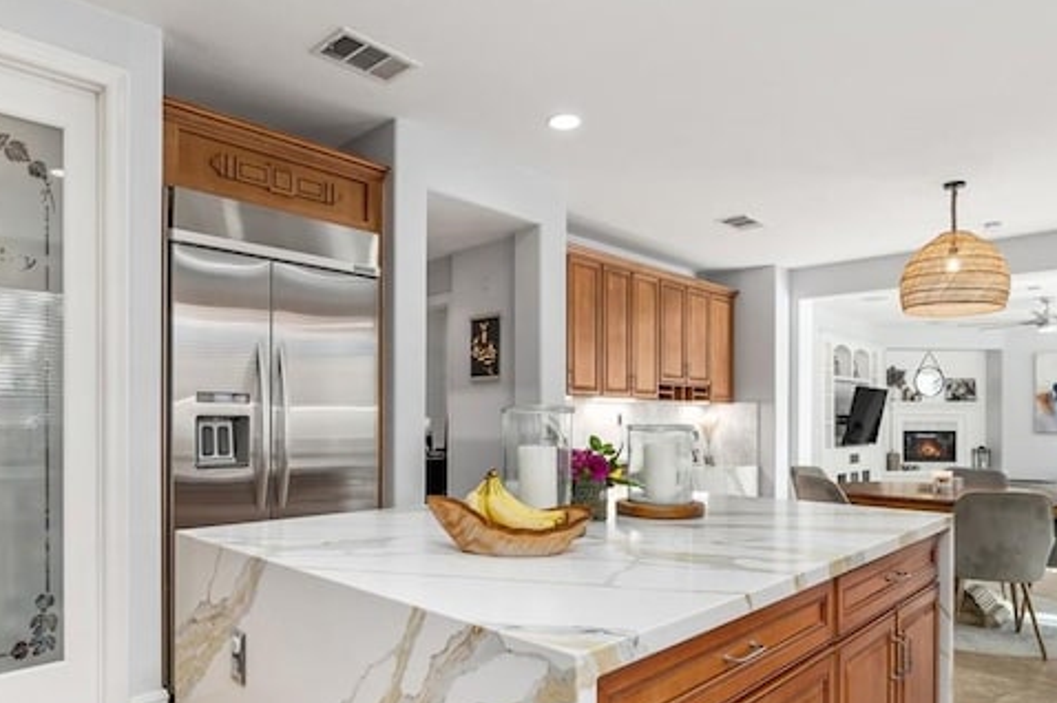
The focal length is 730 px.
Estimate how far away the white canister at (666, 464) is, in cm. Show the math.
Edges: (662, 424), (662, 504)
Actual size ≈ 22.8 cm
Apparent size = 504 - 424 = 80 px
Depth = focal length × actual size / apparent size = 730 × 22.8 / 80 = 208.1 cm
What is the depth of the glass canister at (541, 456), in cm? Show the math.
Edges: (536, 405), (536, 507)
Actual size ≈ 26.6 cm
Apparent size = 507 - 405 = 102 px
Depth = focal length × actual size / apparent size = 730 × 26.6 / 102 = 190.4 cm
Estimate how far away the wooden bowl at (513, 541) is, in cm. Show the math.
Edges: (426, 504), (589, 518)
Actual size ≈ 33.7 cm
Apparent size = √((589 - 426)² + (518 - 504)²) = 164 px
Depth = focal length × actual size / apparent size = 730 × 33.7 / 164 = 150.0 cm
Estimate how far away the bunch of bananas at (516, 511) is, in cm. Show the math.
Edges: (480, 481), (560, 525)
Actual size ≈ 19.8 cm
Apparent size = √((560 - 480)² + (525 - 481)²) = 91 px
Depth = focal length × actual size / apparent size = 730 × 19.8 / 91 = 158.8 cm
